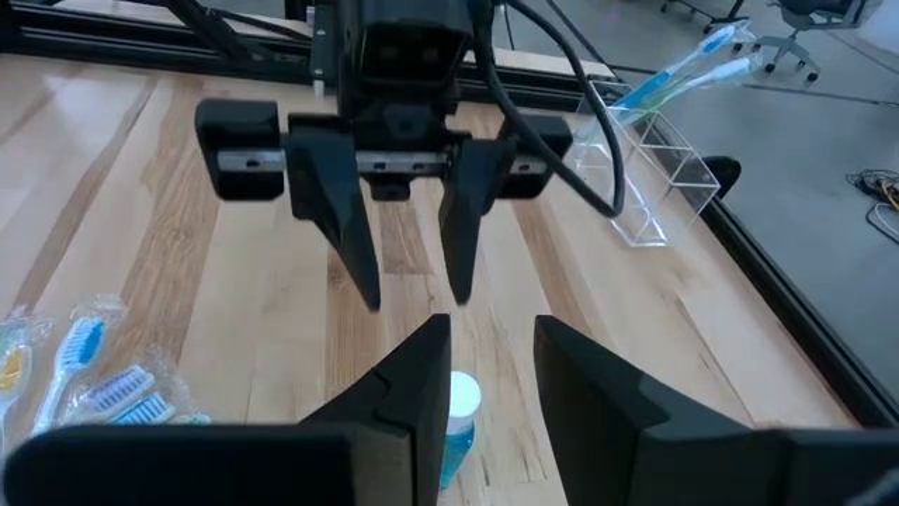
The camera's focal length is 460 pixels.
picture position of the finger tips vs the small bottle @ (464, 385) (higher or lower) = Higher.
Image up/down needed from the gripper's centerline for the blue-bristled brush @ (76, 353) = Down.
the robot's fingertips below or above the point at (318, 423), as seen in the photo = Above.
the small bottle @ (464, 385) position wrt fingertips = 0.4 centimetres left, 7.3 centimetres down, 7.8 centimetres forward.
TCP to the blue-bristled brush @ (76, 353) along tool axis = 11.0 centimetres.
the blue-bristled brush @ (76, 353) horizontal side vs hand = Left.
